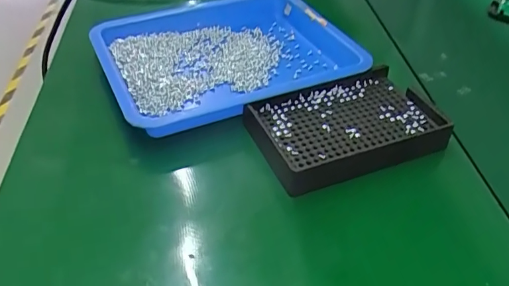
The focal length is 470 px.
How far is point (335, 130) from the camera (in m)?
0.36
